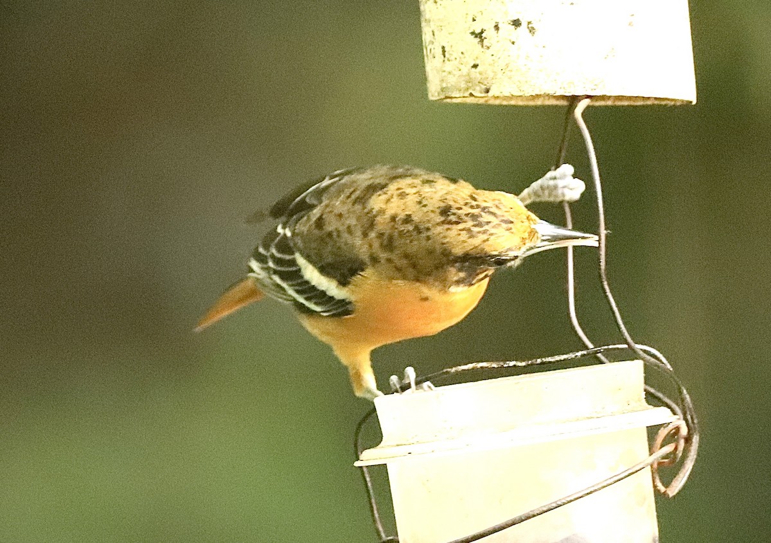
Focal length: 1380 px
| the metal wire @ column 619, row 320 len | 13.3 centimetres |
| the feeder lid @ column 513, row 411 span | 10.0 centimetres |
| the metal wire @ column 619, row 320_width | 0.2 centimetres |
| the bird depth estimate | 55.8 centimetres |
